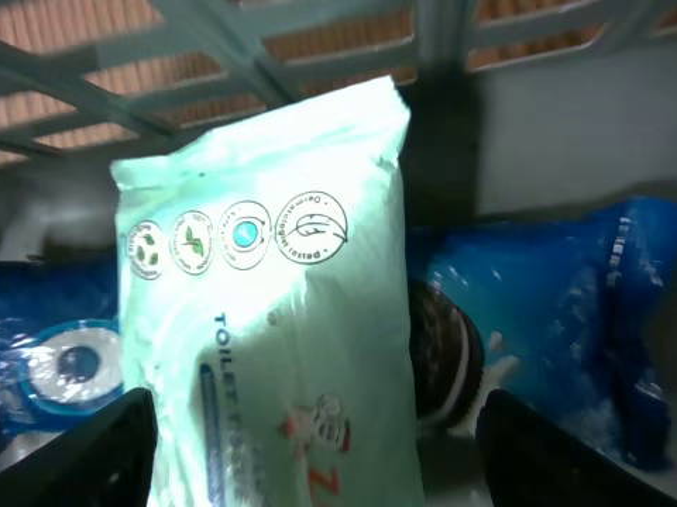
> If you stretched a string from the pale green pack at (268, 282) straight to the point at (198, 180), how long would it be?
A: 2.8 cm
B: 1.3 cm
A
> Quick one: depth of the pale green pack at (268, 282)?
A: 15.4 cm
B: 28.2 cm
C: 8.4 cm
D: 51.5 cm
C
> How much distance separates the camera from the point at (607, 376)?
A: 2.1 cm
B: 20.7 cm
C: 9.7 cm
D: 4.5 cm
C
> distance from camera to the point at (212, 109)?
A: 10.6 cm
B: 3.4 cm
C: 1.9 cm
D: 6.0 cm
A
